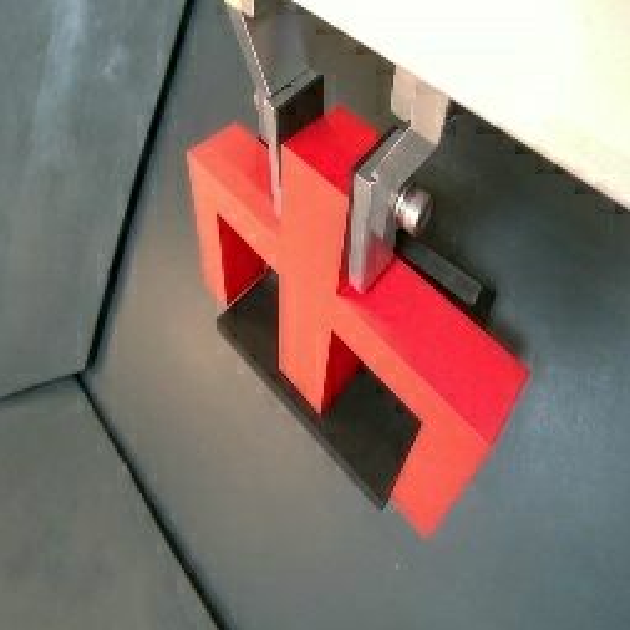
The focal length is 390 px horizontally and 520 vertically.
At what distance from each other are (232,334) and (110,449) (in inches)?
7.28

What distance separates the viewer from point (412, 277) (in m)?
0.149

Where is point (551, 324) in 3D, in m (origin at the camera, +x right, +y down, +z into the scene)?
(0.105, 0.003, 0.173)

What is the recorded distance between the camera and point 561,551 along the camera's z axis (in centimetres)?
17.0

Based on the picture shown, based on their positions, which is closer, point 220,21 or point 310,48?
point 310,48

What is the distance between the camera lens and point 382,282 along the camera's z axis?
5.81 inches

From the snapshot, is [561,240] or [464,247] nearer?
[561,240]

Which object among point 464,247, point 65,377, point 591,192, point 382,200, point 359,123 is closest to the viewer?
point 382,200

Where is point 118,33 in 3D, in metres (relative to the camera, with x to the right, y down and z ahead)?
(-0.146, -0.156, 0.282)

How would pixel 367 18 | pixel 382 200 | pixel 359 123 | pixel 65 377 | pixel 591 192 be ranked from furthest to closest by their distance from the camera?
pixel 65 377 → pixel 591 192 → pixel 359 123 → pixel 382 200 → pixel 367 18

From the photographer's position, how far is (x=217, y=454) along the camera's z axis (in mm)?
276

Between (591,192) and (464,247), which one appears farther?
(464,247)

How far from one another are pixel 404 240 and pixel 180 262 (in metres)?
0.198

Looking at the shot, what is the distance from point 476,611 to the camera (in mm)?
187

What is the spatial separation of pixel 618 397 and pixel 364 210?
0.128 meters

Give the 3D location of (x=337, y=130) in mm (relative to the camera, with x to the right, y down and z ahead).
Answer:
(8, -49, 138)

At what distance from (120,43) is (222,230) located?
18.3 cm

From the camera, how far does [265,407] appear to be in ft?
0.833

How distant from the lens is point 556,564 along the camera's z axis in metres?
0.171

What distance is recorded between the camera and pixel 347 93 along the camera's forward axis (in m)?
0.225

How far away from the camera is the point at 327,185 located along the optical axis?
0.124 m

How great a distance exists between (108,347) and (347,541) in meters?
0.250

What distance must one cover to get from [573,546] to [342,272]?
136 millimetres
